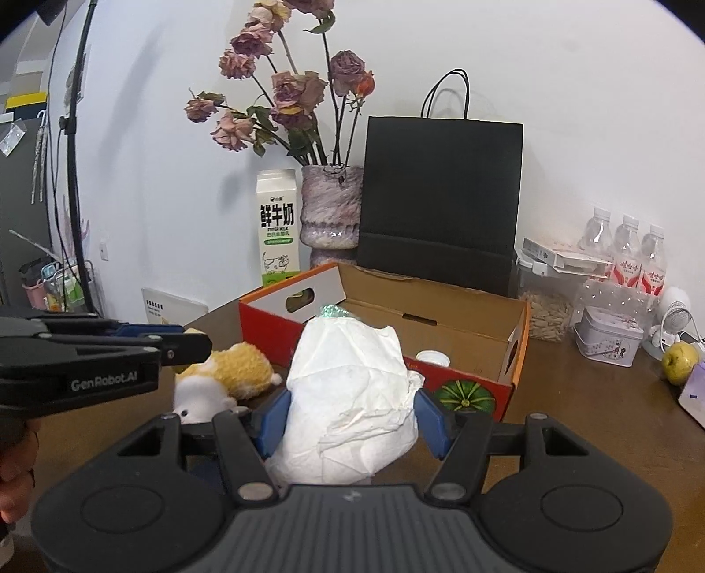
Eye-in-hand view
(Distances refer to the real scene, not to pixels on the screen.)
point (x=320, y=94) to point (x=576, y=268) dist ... 449 millimeters.
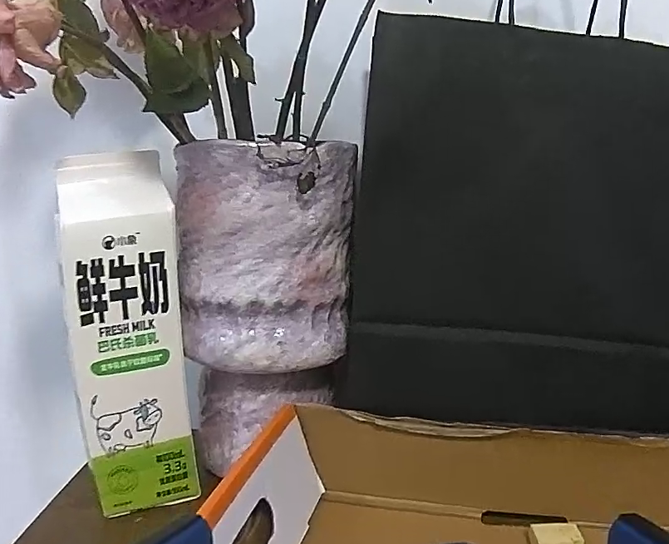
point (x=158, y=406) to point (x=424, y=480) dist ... 180 millimeters.
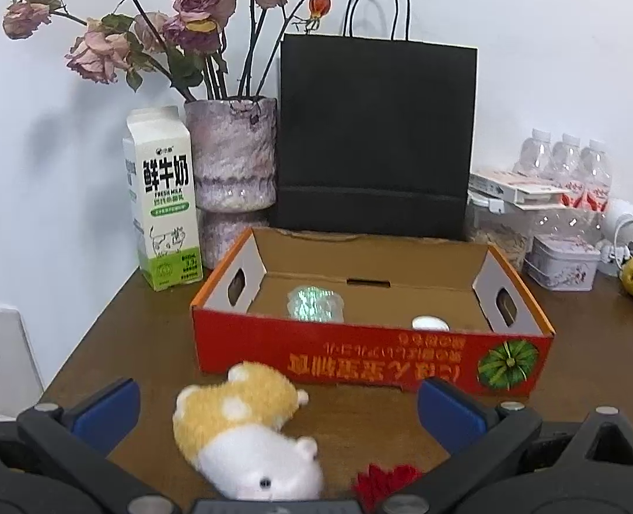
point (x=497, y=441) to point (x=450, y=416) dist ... 36 millimeters.
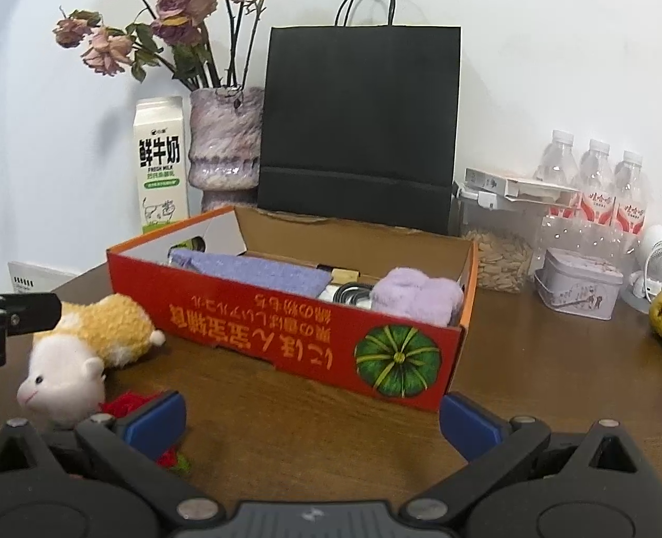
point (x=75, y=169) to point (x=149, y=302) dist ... 644 millimeters.
